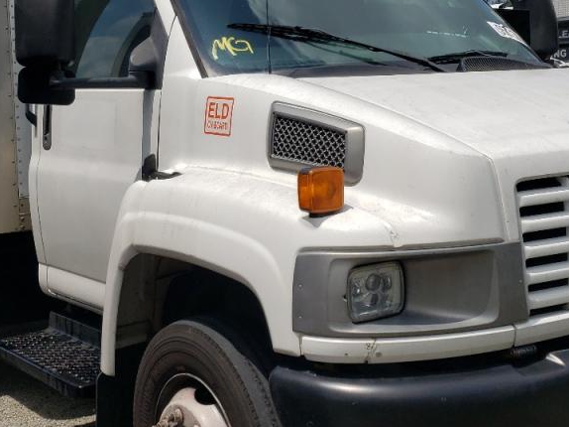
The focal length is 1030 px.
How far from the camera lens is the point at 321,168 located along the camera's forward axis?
305cm

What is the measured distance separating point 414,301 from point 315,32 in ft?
4.47

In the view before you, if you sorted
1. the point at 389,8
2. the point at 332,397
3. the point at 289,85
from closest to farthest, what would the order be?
the point at 332,397 → the point at 289,85 → the point at 389,8

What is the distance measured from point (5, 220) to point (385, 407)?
2732 mm

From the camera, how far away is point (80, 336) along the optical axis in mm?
4818

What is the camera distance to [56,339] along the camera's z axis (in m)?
4.95

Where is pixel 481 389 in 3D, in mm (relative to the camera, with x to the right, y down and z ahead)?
(550, 489, 2919)

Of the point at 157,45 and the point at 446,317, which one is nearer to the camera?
the point at 446,317

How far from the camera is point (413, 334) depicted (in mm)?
2946

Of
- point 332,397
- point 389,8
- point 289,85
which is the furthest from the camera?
point 389,8

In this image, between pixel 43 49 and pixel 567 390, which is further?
pixel 43 49

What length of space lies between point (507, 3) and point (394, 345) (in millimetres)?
6813

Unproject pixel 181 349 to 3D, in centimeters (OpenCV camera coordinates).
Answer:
(-35, 46, 353)

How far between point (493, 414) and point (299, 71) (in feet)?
4.63

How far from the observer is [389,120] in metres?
3.14

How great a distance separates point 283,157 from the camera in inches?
131

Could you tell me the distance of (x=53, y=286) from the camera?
486 cm

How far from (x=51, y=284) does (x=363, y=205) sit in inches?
89.9

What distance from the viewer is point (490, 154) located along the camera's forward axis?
9.78 ft

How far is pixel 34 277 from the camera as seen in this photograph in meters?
5.55

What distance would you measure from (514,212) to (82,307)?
236 centimetres

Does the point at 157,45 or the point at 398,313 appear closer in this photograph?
the point at 398,313

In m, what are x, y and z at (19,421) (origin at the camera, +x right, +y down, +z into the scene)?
(-1.41, 1.10, 5.53)
